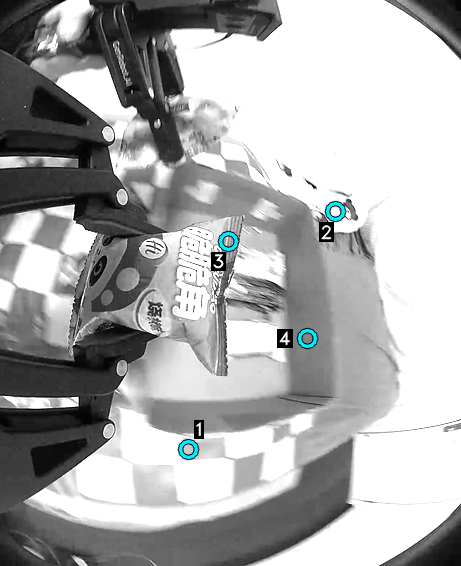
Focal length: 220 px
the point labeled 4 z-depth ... 13.6 inches
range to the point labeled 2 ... 51.4 inches
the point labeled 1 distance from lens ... 10.0 inches
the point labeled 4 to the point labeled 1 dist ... 10.5 inches
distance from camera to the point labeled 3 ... 3.7 inches
